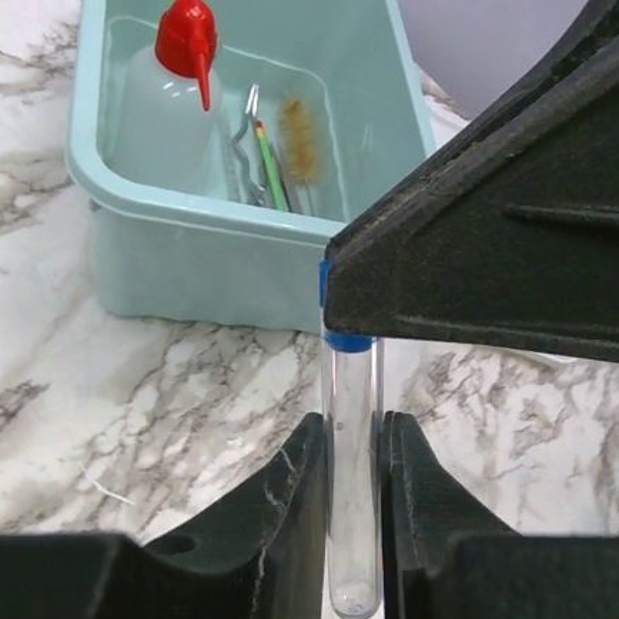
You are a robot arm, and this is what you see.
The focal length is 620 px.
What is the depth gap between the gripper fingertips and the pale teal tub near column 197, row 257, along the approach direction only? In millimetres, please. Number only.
181
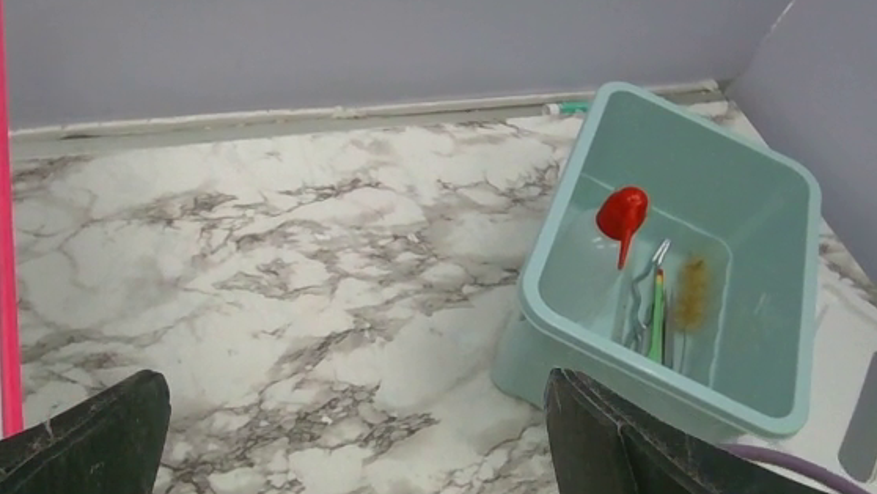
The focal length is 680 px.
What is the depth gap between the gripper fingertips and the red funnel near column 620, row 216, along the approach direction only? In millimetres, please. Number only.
307
